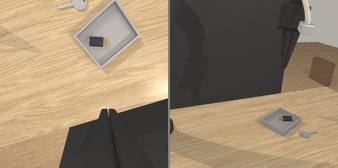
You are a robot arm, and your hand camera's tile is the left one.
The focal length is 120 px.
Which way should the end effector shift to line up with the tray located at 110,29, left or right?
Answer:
Right
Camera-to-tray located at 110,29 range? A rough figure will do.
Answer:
Roughly 23 centimetres
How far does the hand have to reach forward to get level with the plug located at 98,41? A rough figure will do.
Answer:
Roughly 13 centimetres
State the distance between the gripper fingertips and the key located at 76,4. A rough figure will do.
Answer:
Roughly 20 centimetres
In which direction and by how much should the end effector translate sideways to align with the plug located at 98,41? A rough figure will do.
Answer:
Left 1 centimetre
